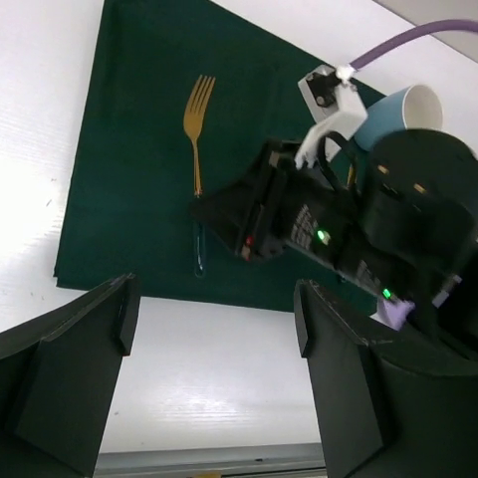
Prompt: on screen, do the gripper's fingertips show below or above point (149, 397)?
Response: Above.

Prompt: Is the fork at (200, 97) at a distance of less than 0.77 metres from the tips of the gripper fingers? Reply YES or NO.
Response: YES.

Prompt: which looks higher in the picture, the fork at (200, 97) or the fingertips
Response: The fork at (200, 97).

